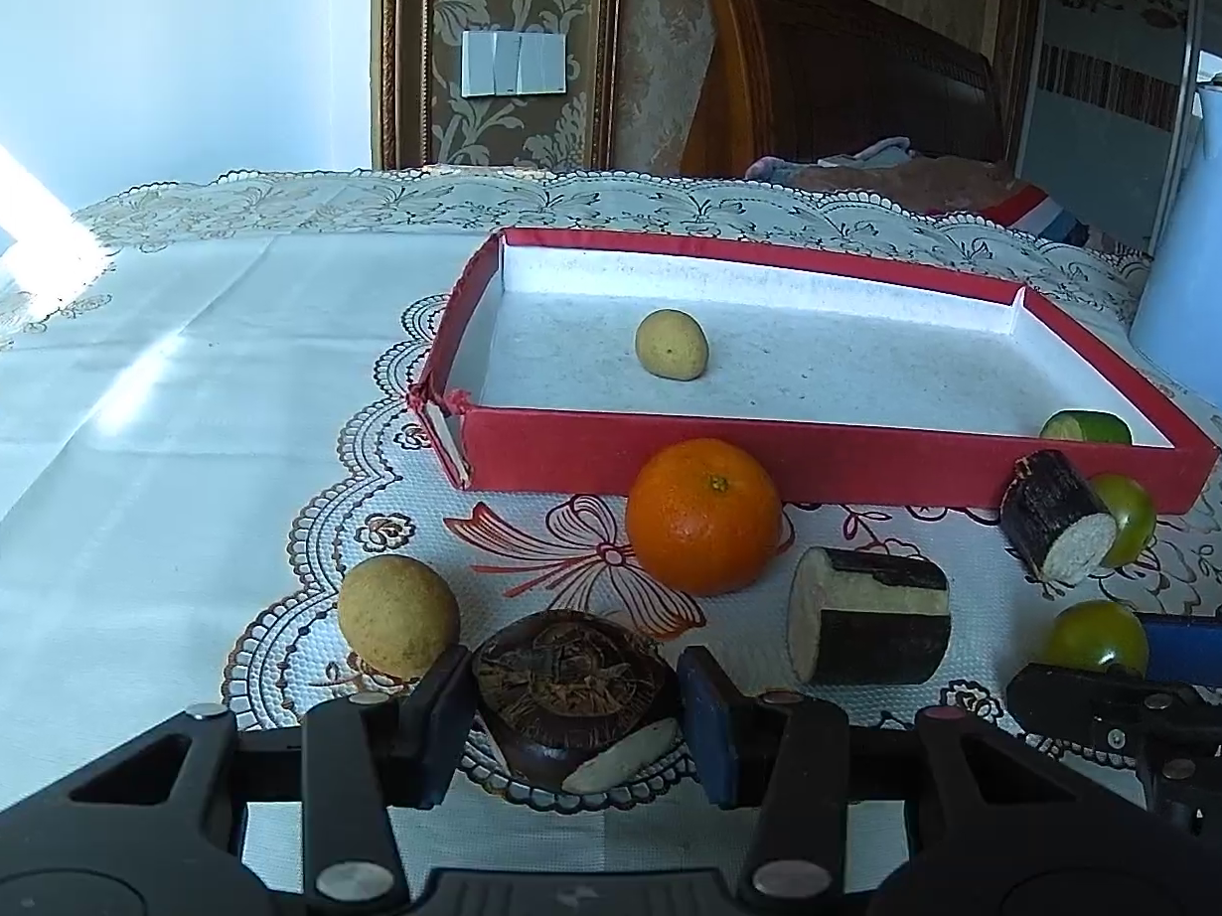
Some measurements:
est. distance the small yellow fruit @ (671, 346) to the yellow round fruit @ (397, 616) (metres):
0.18
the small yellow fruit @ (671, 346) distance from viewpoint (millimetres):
297
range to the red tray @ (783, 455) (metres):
0.22
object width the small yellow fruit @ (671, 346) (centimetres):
3
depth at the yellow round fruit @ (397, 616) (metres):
0.16
